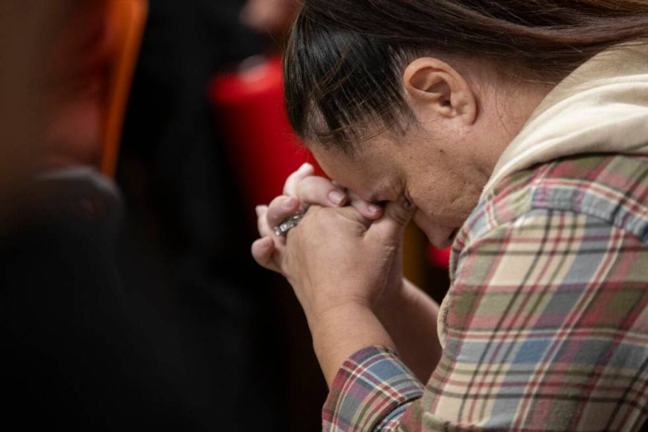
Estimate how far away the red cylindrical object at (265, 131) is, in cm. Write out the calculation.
Edge pixels: (237, 70), (280, 193)
Physical size ≈ 14.3 cm
Apparent size = √((280 − 237)² + (193 − 70)²) = 130 px
Focal length ≈ 3050 px
Distance from the camera = focal length × physical size ÷ apparent size = 3050 × 14.3 ÷ 130 = 335.5 cm
